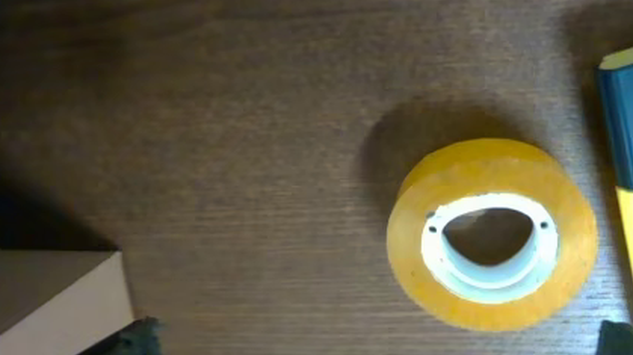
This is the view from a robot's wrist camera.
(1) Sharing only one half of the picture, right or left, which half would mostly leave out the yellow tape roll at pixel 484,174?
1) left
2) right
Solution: 1
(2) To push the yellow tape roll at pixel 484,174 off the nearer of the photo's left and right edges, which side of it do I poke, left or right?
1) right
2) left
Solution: 2
